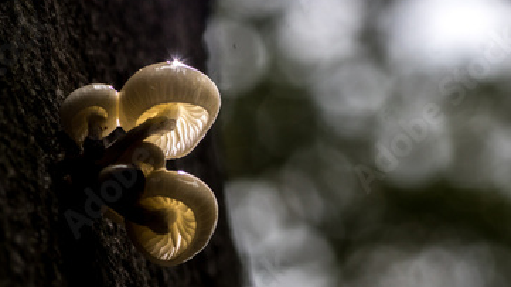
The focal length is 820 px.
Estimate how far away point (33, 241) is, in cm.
23.4
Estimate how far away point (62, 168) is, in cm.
25.9
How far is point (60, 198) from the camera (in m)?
0.252
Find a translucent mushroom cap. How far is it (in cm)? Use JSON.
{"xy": [170, 103], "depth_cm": 27.1}
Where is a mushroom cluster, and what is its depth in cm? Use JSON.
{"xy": [145, 154], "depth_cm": 26.1}
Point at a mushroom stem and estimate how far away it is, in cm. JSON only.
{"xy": [136, 137], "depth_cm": 26.3}
